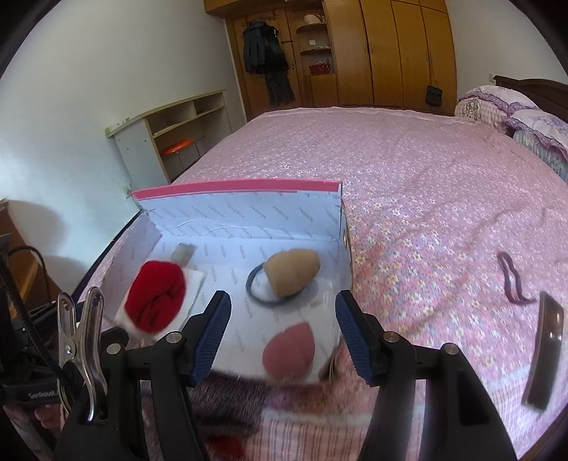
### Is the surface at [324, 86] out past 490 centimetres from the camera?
no

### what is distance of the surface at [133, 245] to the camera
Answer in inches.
10.2 inches from the camera.

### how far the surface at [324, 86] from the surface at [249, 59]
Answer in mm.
Around 1129 millimetres, point to point.

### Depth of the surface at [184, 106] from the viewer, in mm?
I'd estimate 1315 millimetres.

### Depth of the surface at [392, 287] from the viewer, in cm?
Somewhere near 19.5 centimetres.

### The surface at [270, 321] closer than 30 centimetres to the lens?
yes

